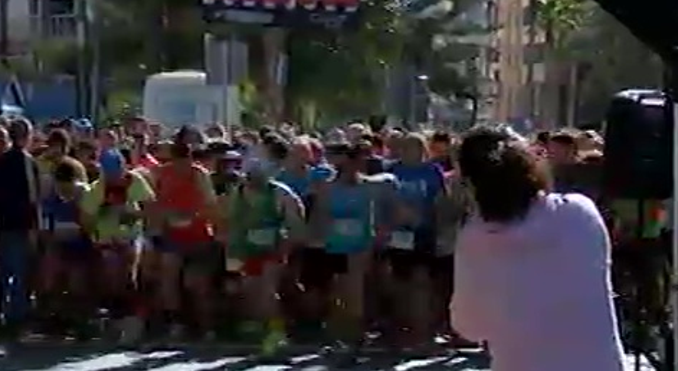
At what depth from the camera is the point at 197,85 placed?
39.6 metres

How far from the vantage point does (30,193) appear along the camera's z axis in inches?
728

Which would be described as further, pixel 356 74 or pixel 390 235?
pixel 356 74

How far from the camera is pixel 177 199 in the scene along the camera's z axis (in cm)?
1857

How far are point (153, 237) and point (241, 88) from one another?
25101 mm

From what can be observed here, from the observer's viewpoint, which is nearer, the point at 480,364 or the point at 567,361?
the point at 567,361

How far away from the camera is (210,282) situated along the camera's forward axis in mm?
18580

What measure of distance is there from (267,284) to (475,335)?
39.0 ft

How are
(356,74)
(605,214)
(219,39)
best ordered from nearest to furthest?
(605,214) < (219,39) < (356,74)

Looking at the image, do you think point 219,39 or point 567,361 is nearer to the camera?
point 567,361

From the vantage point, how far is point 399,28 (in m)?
54.1

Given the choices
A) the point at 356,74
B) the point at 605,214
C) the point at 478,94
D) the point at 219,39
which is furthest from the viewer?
the point at 478,94

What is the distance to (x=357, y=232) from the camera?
17.9m

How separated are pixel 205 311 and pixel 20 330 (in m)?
1.43

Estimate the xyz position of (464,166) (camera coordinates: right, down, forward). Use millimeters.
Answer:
(334, -52, 6468)

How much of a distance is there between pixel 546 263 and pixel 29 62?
6087cm

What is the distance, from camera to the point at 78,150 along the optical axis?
2094 centimetres

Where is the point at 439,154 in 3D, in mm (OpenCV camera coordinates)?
(797, -245, 19175)

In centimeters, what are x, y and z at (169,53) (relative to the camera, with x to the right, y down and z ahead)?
(-350, -272, 4979)

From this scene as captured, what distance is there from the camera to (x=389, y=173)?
18.2 m

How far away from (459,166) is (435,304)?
11.7 metres

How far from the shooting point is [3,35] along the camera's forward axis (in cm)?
6338

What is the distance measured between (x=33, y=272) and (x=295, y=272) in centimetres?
212
